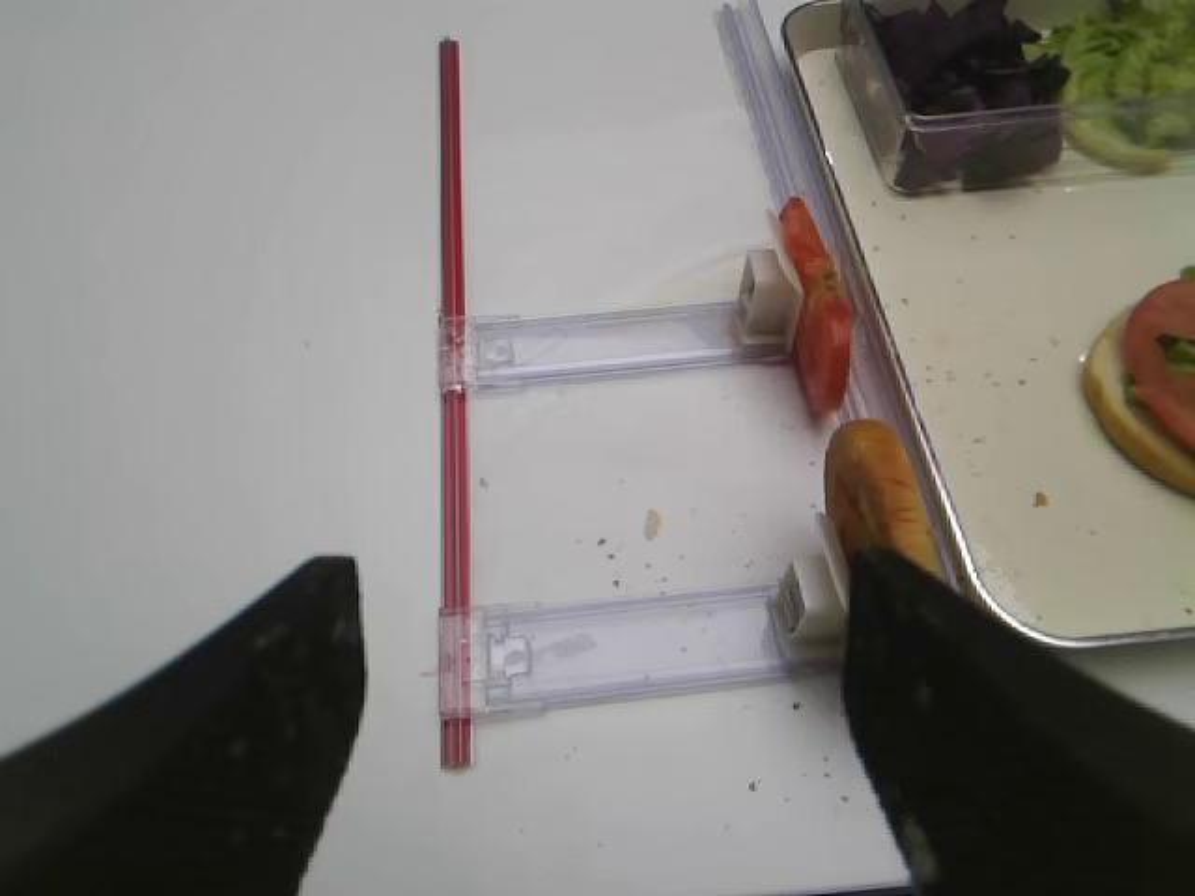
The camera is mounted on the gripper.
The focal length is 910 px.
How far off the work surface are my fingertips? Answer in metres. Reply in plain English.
The drop is 0.209 meters.

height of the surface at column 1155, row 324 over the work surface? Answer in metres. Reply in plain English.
Its height is 0.029 meters.

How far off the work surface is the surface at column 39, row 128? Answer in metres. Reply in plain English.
It's 0.000 meters up.

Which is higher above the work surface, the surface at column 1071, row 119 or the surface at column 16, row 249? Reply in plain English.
It's the surface at column 1071, row 119.

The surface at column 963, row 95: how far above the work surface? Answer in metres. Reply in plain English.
It's 0.025 meters up.

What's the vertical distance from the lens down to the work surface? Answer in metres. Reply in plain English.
It's 0.326 meters up.

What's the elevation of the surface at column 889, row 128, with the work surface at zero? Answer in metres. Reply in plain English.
It's 0.022 meters up.

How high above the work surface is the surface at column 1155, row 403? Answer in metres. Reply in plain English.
It's 0.024 meters up.

